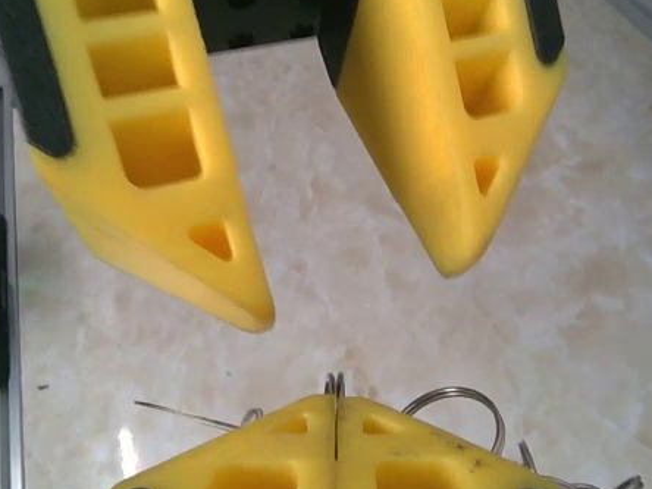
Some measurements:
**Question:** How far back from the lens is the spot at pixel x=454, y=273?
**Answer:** ~9.9 centimeters

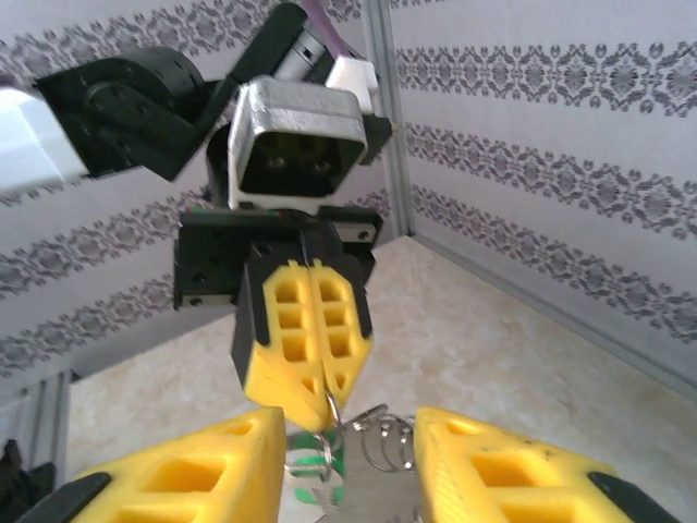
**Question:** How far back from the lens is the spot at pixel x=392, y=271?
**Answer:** ~84.8 centimeters

